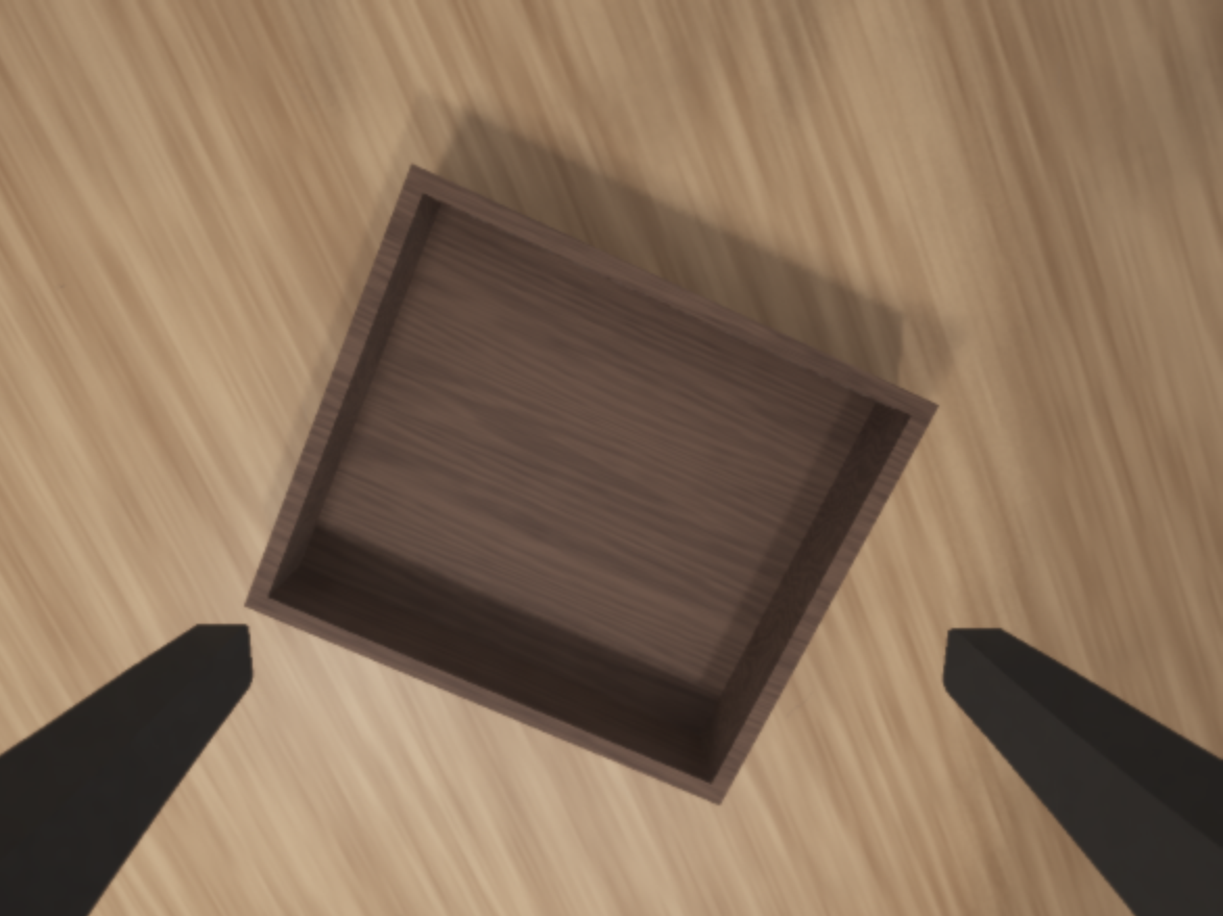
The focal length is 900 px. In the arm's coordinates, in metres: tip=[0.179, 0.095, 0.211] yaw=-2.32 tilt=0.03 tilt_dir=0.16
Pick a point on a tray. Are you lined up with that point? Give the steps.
Tray: pixel (579, 491)
Going straight down, the gripper lands at: (591, 471)
Error right in the picture ≈ -0.003 m
Error up in the picture ≈ -0.006 m
Picture right, in the arm's axes = (cos(yaw), sin(yaw)) = (cos(-2.32), sin(-2.32)) = (-0.681, -0.732)
Picture up, in the arm's axes = (-sin(yaw), cos(yaw)) = (0.732, -0.681)
Move = error right × picture right + error up × picture up = -0.003 × (-0.681, -0.732) + (-0.006) × (0.732, -0.681) = (-0.002, 0.006) m
New position = tip + move = (0.179, 0.095) + (-0.002, 0.006) = (0.177, 0.101) m
Length of the move = √((-0.002)² + 0.006²) = 0.006 m
Lined up (within 0.02 m)? 0.006 < 0.02, so yes
